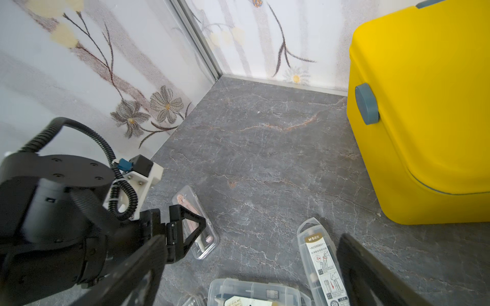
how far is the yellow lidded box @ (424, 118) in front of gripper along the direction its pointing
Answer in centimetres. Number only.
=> 7.7
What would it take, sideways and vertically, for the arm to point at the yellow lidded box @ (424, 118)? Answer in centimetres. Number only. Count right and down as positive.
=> [14.6, -4.4]
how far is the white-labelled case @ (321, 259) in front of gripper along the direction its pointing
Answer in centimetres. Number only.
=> 7.9
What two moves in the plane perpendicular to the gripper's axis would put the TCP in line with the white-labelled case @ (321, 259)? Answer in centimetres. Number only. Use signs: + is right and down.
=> [9.4, 13.3]
